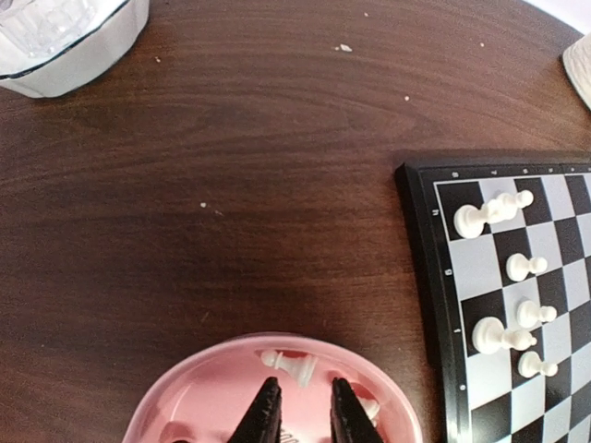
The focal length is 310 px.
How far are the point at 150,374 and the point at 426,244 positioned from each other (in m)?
0.158

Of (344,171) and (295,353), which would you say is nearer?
(295,353)

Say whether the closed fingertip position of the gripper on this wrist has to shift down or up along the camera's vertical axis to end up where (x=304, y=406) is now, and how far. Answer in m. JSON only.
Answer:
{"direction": "down", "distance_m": 0.031}

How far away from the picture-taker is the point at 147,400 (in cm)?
10.0

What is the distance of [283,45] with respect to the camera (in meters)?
0.185

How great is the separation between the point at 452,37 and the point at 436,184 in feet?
0.521

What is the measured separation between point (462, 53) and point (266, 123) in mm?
179

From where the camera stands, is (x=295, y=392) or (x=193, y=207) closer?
(x=295, y=392)

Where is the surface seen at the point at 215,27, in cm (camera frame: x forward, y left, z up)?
(18.3, 6.3, 14.5)

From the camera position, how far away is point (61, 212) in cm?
14.5

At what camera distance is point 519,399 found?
0.452 ft

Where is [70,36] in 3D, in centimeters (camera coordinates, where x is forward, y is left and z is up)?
(14.9, 16.8, 14.0)

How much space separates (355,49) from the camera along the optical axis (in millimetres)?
191

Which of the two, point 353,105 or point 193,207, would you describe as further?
point 353,105

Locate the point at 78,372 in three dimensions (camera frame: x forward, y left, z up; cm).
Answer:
(12.9, 12.5, -7.9)

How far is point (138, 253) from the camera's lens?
14.7cm

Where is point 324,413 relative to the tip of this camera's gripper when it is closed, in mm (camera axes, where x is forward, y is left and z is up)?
(39, -9, -36)

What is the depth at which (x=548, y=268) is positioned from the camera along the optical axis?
15.7 cm

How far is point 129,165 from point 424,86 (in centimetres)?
19.8

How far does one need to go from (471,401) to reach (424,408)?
0.089ft

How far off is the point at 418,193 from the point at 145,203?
14.6cm

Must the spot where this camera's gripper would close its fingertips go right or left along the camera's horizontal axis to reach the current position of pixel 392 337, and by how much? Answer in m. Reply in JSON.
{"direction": "right", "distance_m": 0.046}

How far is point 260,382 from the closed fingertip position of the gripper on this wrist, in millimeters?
48

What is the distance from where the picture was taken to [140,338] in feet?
0.454

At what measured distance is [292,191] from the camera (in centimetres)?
16.4
